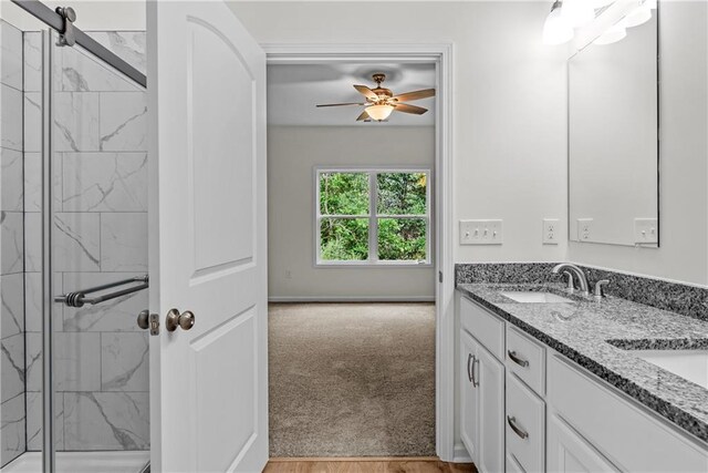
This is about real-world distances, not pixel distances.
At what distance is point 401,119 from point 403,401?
4.35 m

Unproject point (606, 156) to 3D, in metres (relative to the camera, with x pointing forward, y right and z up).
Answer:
(1.91, 1.07, 0.34)

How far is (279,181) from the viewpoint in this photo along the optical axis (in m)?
6.61

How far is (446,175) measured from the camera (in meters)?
2.17

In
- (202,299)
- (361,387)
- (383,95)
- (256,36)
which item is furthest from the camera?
(383,95)

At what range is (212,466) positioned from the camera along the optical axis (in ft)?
5.15

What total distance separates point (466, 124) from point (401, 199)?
4683 millimetres

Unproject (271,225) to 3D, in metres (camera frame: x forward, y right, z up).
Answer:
(6.64, -1.21, 0.16)

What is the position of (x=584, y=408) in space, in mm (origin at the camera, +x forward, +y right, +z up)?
(1032, 528, -392)

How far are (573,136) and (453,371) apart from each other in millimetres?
1261

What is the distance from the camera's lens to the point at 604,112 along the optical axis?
1.91m

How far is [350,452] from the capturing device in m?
2.23

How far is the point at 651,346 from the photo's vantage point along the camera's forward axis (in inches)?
44.1

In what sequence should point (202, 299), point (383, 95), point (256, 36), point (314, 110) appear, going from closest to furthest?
1. point (202, 299)
2. point (256, 36)
3. point (383, 95)
4. point (314, 110)

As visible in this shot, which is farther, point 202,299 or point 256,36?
point 256,36

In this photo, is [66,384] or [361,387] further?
[361,387]

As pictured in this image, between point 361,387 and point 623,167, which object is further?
point 361,387

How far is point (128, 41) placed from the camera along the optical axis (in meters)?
2.05

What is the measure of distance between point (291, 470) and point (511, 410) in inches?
44.3

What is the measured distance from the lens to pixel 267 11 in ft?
7.03

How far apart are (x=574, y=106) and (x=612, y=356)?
59.2 inches

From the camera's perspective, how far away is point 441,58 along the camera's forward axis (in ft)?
7.06

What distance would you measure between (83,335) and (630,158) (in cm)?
231
